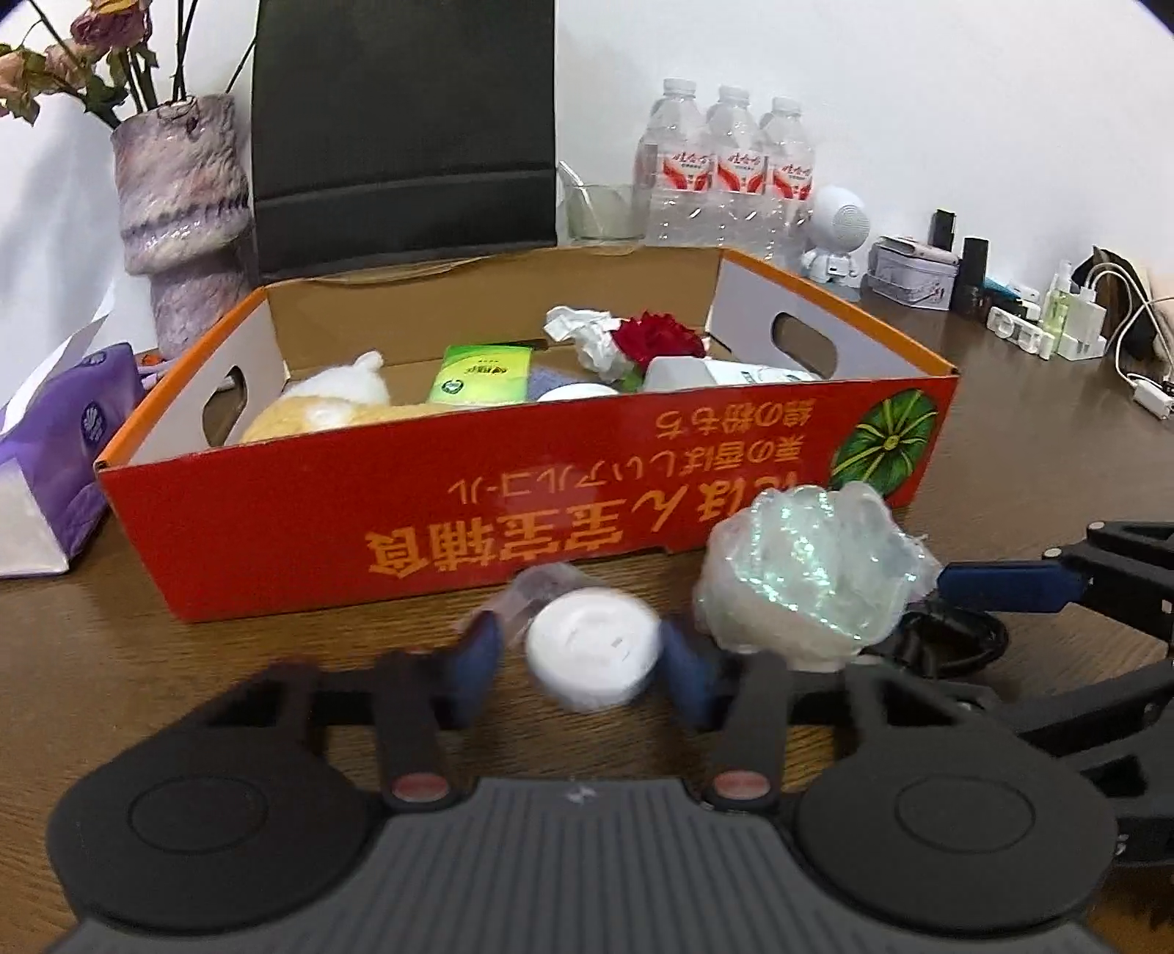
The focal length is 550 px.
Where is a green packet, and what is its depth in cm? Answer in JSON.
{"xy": [483, 376], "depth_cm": 27.9}
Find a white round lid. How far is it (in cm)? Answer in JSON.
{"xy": [593, 647], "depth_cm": 13.5}
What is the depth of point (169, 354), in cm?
39.8
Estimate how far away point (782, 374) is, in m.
0.23
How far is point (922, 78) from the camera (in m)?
0.47
